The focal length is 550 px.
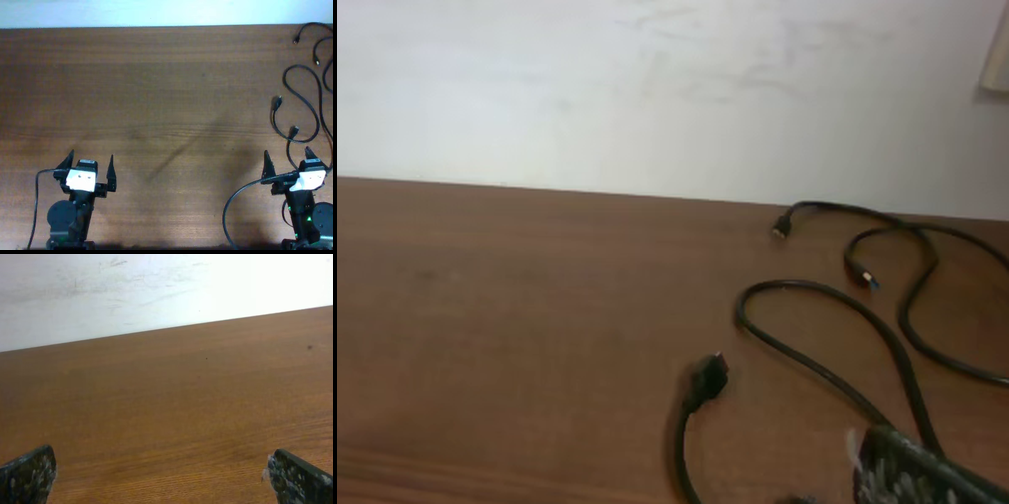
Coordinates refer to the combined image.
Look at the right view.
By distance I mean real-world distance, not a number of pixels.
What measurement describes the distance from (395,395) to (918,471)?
12.70 inches

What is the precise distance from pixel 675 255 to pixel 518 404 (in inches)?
9.04

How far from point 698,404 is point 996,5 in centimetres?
47.8

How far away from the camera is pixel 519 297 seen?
43.1 centimetres

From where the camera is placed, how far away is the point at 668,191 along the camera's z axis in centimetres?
63.2

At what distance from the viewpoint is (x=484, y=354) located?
36.5cm

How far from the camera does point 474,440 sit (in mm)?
302

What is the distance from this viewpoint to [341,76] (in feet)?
1.815

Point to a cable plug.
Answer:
(708,378)

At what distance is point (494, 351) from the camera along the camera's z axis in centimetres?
37.0

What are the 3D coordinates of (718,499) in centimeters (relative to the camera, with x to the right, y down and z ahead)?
(2.3, 13.0, 29.2)

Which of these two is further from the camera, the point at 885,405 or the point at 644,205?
the point at 644,205

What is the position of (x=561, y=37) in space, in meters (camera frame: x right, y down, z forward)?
(-0.114, -0.219, 0.547)

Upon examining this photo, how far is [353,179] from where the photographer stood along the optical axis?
59.9 cm

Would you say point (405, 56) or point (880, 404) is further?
point (405, 56)

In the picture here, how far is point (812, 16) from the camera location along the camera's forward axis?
21.63 inches

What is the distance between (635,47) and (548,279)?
25.9 cm

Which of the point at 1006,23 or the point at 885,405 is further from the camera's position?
the point at 1006,23
